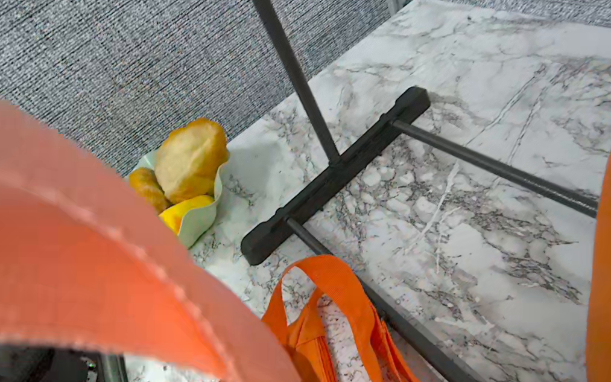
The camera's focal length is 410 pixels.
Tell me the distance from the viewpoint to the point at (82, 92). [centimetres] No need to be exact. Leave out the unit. 65
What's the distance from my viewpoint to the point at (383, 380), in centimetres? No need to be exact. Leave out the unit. 30
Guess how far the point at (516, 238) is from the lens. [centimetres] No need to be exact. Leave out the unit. 38
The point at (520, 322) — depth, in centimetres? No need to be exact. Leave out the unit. 32
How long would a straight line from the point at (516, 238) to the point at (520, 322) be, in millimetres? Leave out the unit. 84
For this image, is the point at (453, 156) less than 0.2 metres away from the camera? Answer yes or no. no
